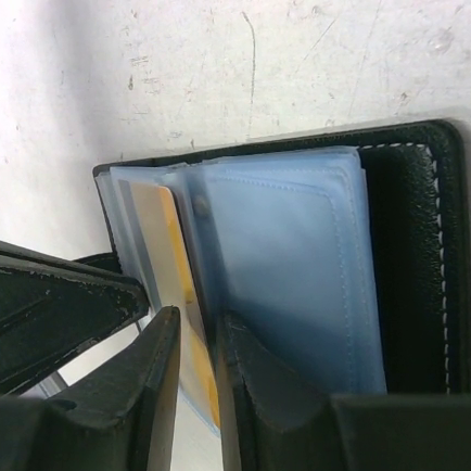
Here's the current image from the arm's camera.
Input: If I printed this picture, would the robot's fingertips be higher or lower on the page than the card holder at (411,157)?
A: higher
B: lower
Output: B
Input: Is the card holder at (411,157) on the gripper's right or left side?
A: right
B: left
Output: A
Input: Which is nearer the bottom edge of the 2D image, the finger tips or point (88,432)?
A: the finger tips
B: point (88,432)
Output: B
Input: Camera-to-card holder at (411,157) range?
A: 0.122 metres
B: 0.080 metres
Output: B
